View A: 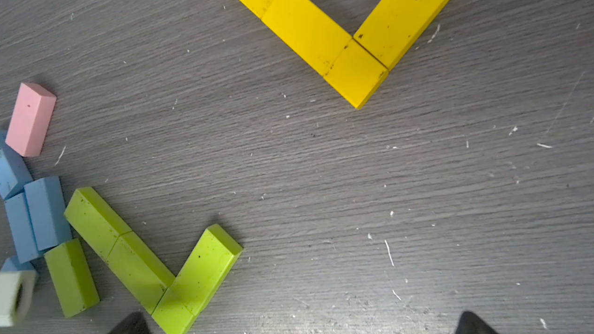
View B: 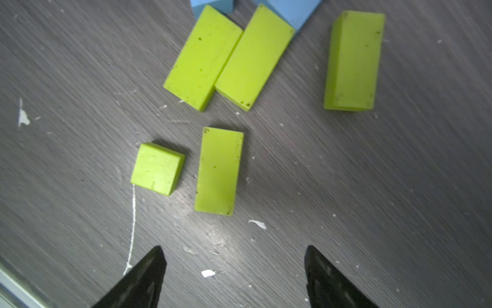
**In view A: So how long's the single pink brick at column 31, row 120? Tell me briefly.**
It comes to about 6.6 cm.

